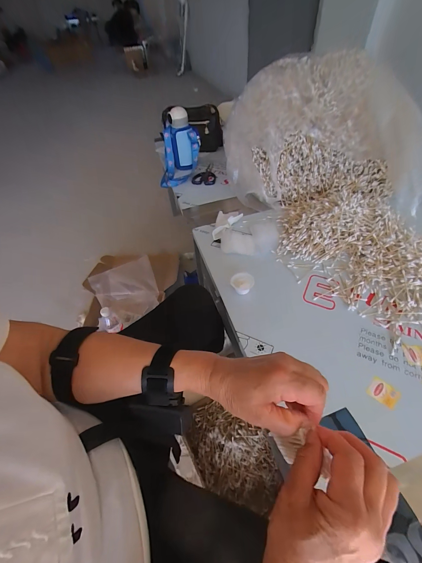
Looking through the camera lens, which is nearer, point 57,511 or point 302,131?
point 57,511

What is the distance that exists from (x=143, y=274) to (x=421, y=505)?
0.988 meters

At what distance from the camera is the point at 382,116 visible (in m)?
0.675

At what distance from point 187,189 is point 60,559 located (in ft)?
3.109

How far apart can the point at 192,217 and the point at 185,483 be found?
669 mm

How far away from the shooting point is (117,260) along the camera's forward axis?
1.313 metres

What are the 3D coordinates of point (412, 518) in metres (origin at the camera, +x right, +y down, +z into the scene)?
(0.268, 0.315, 0.331)

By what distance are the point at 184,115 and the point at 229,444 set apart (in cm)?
109.8

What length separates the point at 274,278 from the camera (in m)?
0.616

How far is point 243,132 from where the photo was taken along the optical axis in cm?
78.2

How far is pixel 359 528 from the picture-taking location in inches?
6.64

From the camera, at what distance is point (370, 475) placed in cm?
19.7

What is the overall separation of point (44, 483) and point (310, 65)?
972 mm

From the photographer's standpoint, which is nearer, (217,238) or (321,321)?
(321,321)

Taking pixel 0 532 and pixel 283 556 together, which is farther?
pixel 283 556

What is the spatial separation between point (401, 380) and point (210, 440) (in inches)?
21.12

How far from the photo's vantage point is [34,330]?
27.2cm

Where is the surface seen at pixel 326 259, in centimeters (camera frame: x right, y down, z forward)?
(29.6, -5.6, 63.6)

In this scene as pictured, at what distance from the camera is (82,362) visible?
0.876ft

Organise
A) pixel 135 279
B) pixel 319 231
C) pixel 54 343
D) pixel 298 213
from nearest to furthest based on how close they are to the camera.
pixel 54 343 → pixel 319 231 → pixel 298 213 → pixel 135 279

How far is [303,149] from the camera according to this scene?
72.1cm

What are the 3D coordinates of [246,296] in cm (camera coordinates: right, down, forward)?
(8.7, 3.7, 61.5)

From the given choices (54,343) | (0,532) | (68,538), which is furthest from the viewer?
(54,343)
